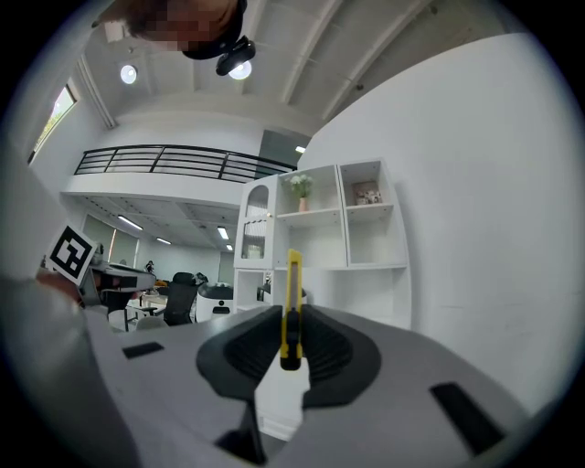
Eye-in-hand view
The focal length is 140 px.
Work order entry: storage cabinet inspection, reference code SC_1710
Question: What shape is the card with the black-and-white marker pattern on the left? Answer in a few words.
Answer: A flat square

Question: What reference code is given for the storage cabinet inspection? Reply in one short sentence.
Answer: The reference code is SC_1710.

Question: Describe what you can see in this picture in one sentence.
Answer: My black gripper fingers are around a yellow and black utility knife, with a white shelving unit, an office area and a railed upper level in the background.

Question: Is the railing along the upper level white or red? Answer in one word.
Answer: Black

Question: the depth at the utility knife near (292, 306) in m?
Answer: The depth at the utility knife near (292, 306) is 0.11 m.

